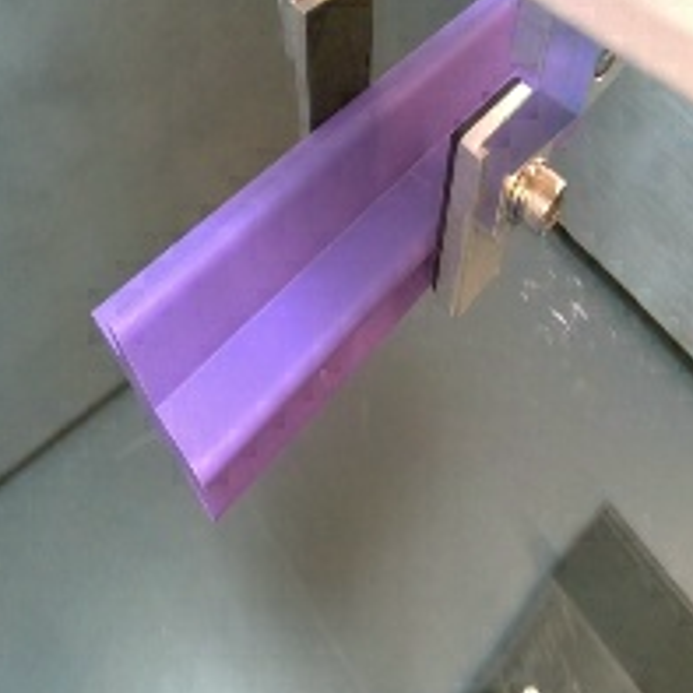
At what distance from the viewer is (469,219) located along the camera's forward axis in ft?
0.379

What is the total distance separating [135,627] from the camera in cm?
26.8

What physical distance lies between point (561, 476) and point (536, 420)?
2.8 centimetres

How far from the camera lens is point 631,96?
1.156 feet

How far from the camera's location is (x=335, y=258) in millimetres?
133

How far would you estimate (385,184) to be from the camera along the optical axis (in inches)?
5.61

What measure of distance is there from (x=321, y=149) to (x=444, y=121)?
4.4cm

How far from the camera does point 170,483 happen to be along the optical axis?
297 millimetres

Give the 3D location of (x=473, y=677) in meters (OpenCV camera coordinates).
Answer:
(0.061, 0.120, 0.267)

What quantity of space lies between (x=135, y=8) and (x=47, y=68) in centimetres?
5.0

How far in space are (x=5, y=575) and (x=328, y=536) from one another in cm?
15.9

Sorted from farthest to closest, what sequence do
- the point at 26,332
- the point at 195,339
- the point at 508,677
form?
the point at 26,332 → the point at 508,677 → the point at 195,339

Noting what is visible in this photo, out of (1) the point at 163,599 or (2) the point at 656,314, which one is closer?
(1) the point at 163,599

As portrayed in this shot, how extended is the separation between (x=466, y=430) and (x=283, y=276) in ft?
0.705

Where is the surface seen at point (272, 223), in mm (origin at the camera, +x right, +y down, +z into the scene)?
(-16, -21, 122)

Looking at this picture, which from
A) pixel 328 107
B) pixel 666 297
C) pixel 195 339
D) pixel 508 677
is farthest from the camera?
pixel 666 297

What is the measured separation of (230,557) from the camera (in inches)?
11.18

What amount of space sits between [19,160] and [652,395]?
368 mm

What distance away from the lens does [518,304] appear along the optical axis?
358mm

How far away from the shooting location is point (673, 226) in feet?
1.119

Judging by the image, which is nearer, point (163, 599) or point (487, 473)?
point (163, 599)

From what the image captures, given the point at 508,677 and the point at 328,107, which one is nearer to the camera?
the point at 328,107

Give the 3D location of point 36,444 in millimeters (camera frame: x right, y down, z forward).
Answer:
(-163, 39, 293)
